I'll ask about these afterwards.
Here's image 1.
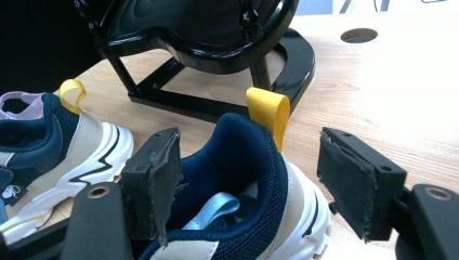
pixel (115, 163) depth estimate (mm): 262
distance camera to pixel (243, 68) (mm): 200
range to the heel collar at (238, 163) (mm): 146
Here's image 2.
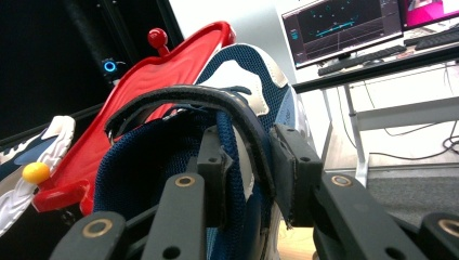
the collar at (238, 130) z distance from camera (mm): 91
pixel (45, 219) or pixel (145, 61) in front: pixel (145, 61)
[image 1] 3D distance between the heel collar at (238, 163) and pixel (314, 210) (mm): 60
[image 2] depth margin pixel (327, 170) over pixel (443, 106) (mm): 414
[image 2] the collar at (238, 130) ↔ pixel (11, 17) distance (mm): 1487
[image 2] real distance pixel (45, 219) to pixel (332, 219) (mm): 1348
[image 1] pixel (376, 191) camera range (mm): 67
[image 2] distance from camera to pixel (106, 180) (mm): 98
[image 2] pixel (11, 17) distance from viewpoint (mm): 1071
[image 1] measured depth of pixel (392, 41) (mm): 319
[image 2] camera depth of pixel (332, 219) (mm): 62
